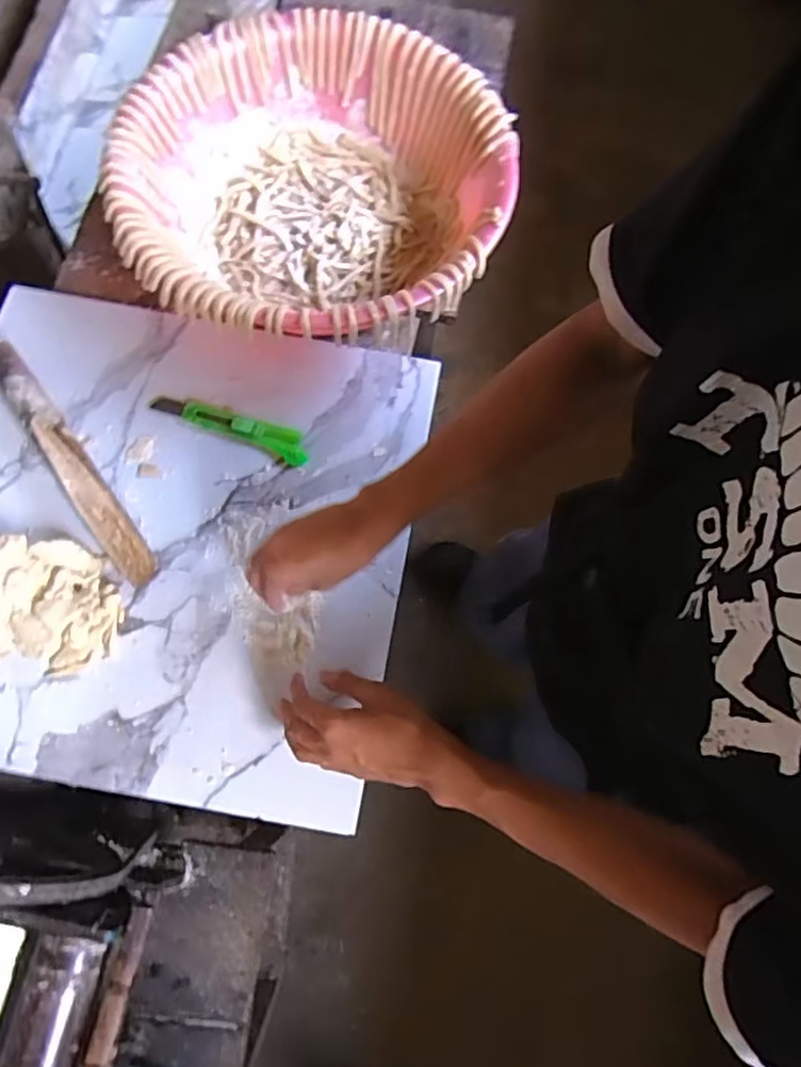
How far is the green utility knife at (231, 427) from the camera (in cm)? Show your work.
Edges: (158, 397), (307, 461)
Actual size across the view ≈ 17.5 cm
Size in pixels = √((307 − 158)² + (461 − 397)²) = 162 px
Focal length ≈ 640 px
Distance from the camera = focal length × actual size ÷ size in pixels = 640 × 17.5 ÷ 162 = 69.1 cm
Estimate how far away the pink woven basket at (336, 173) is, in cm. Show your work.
Edges: (100, 173), (520, 173)
Actual size across the view ≈ 47.5 cm
Size in pixels = 520 − 100 = 420 px
Distance from the camera = focal length × actual size ÷ size in pixels = 640 × 47.5 ÷ 420 = 72.4 cm
